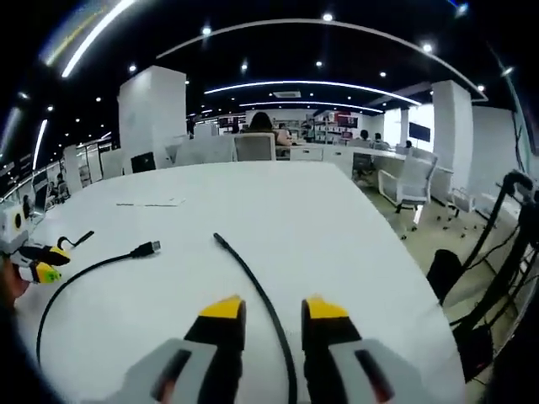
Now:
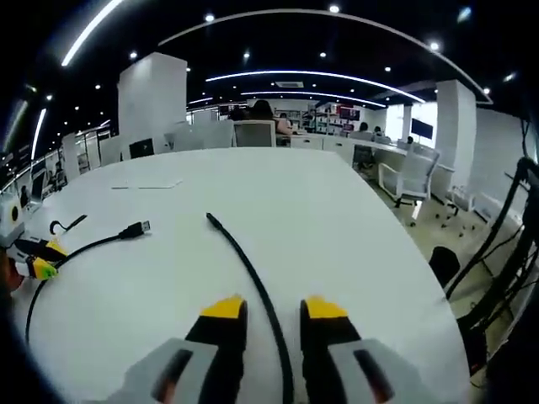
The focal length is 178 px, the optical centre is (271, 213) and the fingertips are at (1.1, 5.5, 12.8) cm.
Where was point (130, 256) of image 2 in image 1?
[141, 274]
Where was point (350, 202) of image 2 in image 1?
[348, 215]
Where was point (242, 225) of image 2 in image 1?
[247, 243]
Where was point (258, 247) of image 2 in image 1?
[262, 260]
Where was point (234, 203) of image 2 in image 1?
[238, 220]
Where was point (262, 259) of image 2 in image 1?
[265, 273]
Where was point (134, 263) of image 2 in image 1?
[146, 281]
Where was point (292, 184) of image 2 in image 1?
[293, 200]
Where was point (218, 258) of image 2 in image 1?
[225, 275]
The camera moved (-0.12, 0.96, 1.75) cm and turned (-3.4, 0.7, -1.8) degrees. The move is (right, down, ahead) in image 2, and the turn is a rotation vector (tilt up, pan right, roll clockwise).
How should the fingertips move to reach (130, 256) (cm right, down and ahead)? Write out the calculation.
In image 1: (141, 274)
Lens distortion: too large to triangulate
Estimated depth ≈ 15.6 cm
Right of the camera ≈ -16.8 cm
Down from the camera ≈ 5.1 cm
From the fingertips = (right, down, depth) - fingertips = (-16.8, 5.1, 15.6) - (1.1, 5.5, 12.8) = (-17.9, -0.4, 2.8) cm
Between the fingers? no
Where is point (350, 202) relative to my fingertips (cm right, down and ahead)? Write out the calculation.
In image 1: (348, 215)
Lens distortion: small
With the camera's turn undone = (348, 215) rotated by (3.4, -0.7, 1.8) degrees = (346, 207)
Shift in y = 207 - 202 = 5 px, too small to triangulate
Estimated depth ≈ 28.5 cm
Right of the camera ≈ 13.7 cm
Down from the camera ≈ -1.9 cm
From the fingertips = (right, down, depth) - fingertips = (13.7, -1.9, 28.5) - (1.1, 5.5, 12.8) = (12.6, -7.4, 15.7) cm
Between the fingers? no
